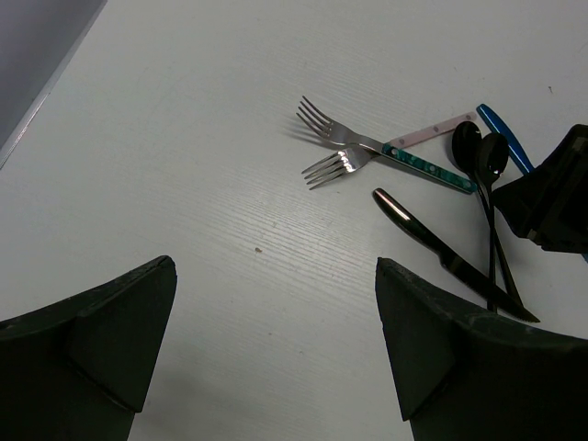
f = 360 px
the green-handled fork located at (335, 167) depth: 15 inches
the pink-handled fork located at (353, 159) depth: 15 inches
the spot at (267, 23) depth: 16 inches
